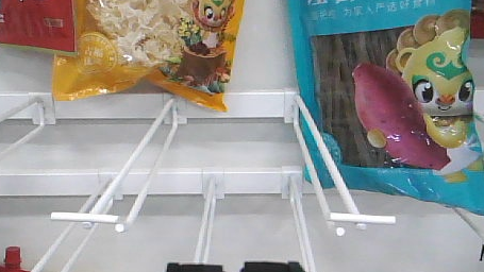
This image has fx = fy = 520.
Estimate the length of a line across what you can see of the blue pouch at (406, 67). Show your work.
Physical size: about 17.0 cm
Opposite edges: (298, 75), (465, 63)
Apparent size = sqrt((465 - 298)^2 + (75 - 63)^2) = 167 px
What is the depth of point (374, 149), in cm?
51.9
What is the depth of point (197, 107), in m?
0.595
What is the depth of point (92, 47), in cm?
50.2
